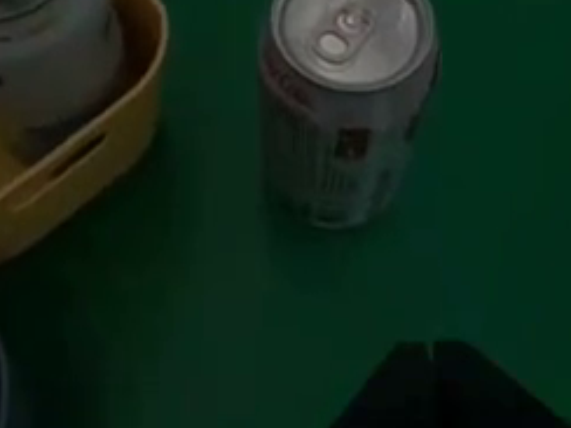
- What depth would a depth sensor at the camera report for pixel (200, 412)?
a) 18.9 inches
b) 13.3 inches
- b) 13.3 inches
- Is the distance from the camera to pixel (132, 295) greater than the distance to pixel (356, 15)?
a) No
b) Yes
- b) Yes
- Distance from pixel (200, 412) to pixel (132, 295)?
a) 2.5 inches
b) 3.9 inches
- a) 2.5 inches
